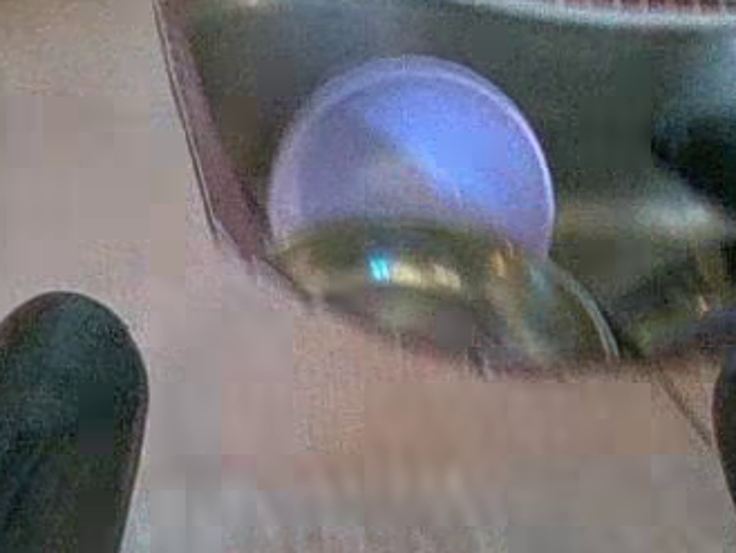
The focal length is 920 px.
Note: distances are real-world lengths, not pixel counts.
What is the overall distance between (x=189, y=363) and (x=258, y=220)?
3.06 inches

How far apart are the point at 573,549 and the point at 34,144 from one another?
0.196 m

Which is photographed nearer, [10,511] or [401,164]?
[10,511]

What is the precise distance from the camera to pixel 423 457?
0.618 ft

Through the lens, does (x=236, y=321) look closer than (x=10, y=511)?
No

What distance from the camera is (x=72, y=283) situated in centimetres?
21.9

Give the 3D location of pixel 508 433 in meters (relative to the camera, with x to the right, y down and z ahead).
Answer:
(0.032, 0.036, 0.200)

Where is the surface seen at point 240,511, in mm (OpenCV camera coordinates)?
(-24, 45, 167)

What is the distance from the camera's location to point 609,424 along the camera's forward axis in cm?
20.8

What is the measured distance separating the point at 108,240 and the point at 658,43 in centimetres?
41.9

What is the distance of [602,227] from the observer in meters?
0.602

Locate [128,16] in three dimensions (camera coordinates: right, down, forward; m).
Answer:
(-0.099, -0.106, 0.379)

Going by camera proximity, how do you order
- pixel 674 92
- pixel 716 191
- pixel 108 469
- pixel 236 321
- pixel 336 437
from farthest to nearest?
pixel 674 92 → pixel 716 191 → pixel 236 321 → pixel 336 437 → pixel 108 469

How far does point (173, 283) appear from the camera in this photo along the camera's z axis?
227 millimetres

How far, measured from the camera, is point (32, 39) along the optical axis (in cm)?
33.9

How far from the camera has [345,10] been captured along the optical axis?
0.494m

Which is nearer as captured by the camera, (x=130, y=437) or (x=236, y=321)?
(x=130, y=437)

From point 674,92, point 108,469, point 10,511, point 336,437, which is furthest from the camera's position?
point 674,92

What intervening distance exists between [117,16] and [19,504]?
1.124 ft

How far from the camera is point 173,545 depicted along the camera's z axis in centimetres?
15.8

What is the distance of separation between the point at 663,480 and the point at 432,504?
0.179 feet

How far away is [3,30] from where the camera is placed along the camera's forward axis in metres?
0.341

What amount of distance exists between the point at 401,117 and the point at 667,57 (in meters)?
0.195
